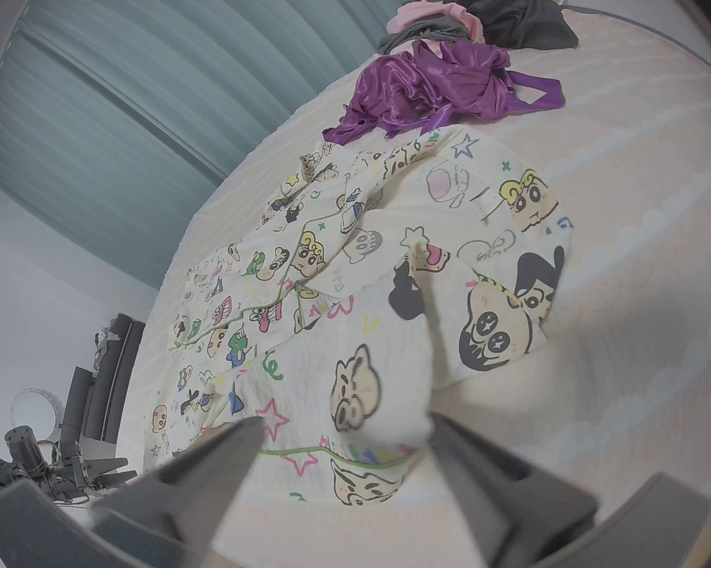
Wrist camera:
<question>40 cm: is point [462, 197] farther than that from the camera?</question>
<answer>No</answer>
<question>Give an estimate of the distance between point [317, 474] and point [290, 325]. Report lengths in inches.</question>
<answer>~4.9 in</answer>
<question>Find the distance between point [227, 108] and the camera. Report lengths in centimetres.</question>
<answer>~103.2 cm</answer>
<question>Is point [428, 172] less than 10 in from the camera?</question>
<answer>Yes</answer>
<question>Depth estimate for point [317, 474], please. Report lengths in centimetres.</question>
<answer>~11.4 cm</answer>
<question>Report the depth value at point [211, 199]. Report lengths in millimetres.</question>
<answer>~1060 mm</answer>
